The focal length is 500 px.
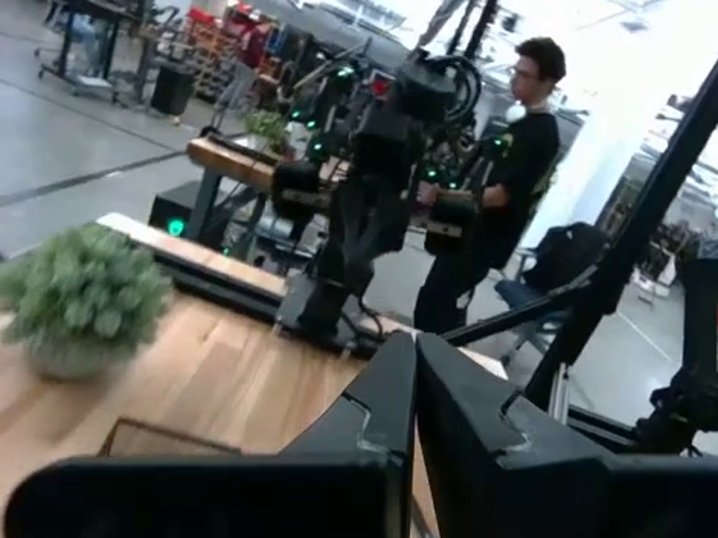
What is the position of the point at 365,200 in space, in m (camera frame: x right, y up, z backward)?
(0.006, 0.064, -0.465)

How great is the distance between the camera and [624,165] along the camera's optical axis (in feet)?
15.005

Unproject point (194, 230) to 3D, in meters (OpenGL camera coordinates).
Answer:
(-0.610, 0.141, -1.858)

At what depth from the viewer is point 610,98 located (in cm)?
464.9

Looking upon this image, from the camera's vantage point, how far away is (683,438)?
0.768 m

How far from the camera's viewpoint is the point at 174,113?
5606mm

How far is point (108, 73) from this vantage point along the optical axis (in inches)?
209.56

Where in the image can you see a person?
(506, 176)

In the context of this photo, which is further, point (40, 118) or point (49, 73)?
point (49, 73)

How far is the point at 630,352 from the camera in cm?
377.4

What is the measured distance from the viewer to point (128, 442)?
0.416 m

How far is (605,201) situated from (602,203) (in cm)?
3.1

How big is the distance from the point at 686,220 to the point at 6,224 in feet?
17.591

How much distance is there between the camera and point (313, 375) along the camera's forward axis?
2.170 ft

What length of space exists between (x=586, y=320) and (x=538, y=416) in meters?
0.721

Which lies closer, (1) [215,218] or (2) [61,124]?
(1) [215,218]

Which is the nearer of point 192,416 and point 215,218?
point 192,416

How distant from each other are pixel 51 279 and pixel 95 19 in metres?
5.745
